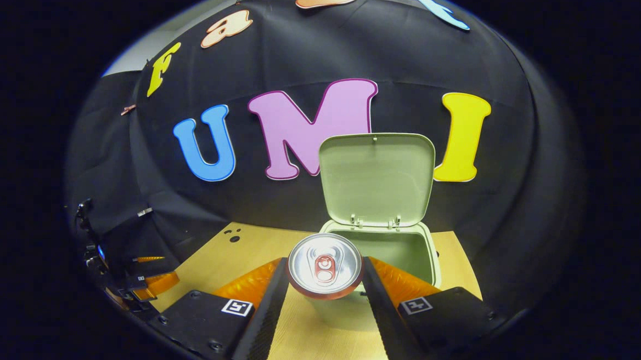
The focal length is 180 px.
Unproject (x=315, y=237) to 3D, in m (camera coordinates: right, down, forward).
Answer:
(-0.004, 0.048, 0.124)

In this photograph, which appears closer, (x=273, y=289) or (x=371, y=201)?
(x=273, y=289)

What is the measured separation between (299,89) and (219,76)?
0.288m

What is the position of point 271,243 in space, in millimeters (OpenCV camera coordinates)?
(-206, 299, 669)

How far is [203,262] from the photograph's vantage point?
543 mm

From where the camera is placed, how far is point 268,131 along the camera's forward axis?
45.8 centimetres

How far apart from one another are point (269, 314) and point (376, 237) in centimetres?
29.7

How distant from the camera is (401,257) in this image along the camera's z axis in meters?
0.324

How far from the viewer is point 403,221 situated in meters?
0.290

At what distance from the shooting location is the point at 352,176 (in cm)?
28.7

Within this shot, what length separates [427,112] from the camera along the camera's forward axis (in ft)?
1.099

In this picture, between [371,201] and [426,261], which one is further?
[371,201]

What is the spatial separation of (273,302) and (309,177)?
450 millimetres

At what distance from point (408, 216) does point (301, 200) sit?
1.235 feet

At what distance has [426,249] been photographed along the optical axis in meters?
0.221

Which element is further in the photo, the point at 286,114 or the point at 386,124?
the point at 286,114

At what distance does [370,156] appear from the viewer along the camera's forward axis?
0.263 meters

